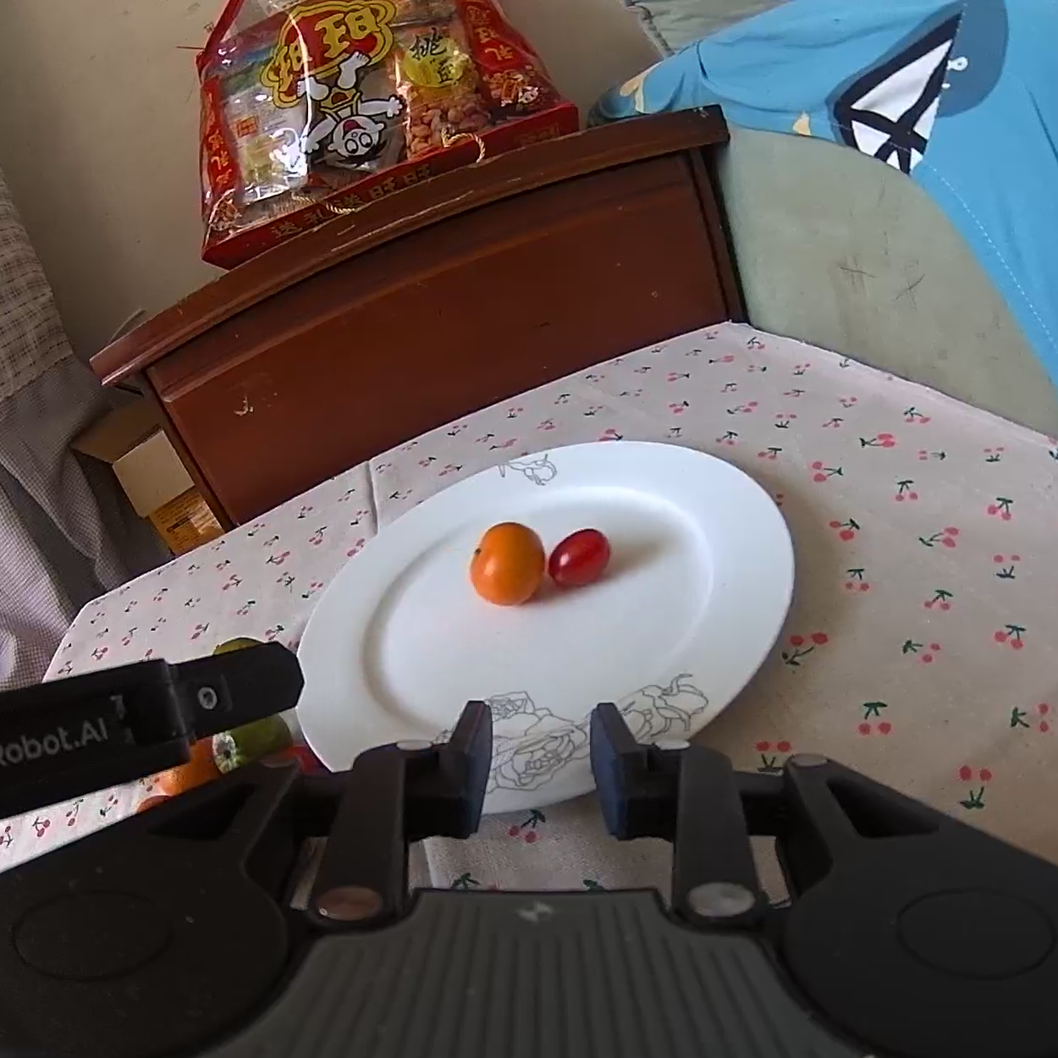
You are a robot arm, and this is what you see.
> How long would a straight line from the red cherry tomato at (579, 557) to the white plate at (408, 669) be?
~8.0 centimeters
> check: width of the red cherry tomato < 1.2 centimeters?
no
